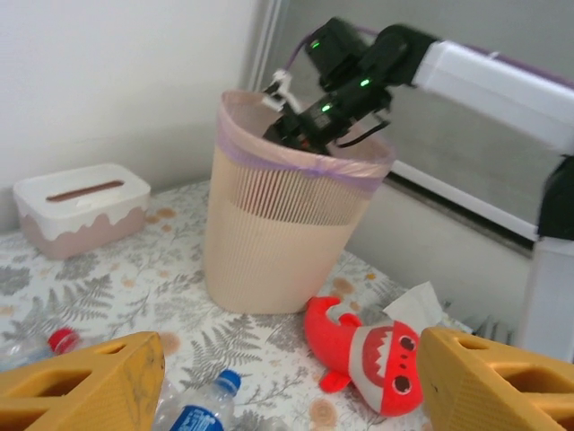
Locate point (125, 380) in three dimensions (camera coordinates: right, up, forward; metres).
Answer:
(-0.034, -0.035, 0.074)

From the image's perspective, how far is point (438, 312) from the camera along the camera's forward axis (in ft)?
2.073

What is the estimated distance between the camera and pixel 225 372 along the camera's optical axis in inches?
17.53

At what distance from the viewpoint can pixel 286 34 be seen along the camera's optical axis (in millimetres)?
886

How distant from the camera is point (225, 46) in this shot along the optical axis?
821 mm

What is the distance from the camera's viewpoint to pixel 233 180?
462 millimetres

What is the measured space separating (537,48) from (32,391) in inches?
32.23

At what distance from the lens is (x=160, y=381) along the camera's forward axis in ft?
0.309

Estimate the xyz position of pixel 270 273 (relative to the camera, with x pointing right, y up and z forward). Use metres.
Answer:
(-0.019, -0.086, 0.528)

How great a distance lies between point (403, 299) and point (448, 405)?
22.04 inches

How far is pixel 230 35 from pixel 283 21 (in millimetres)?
149

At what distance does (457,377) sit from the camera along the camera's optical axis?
0.239 feet

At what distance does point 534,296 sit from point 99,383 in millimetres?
457

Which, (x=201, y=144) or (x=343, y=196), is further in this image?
(x=201, y=144)

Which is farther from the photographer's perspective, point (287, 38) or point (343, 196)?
point (287, 38)

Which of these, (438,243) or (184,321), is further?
(438,243)

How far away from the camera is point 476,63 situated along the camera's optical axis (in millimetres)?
369

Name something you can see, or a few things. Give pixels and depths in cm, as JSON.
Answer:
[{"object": "crumpled tissue", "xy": [421, 309], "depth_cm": 60.6}]
